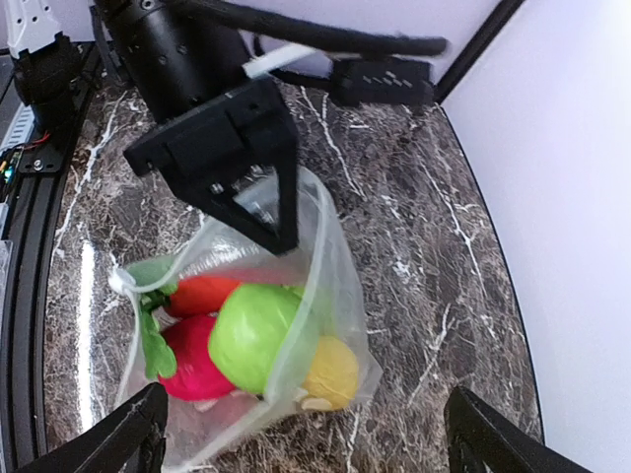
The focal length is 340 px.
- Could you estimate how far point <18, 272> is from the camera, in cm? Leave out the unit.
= 29.4
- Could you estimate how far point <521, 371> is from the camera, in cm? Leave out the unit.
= 45.8
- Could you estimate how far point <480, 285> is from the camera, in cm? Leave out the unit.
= 50.4
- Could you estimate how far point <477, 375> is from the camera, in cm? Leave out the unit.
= 43.0
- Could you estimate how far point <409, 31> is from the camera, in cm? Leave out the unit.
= 57.9
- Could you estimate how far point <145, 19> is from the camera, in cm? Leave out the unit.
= 10.7
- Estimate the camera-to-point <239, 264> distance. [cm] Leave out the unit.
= 21.1
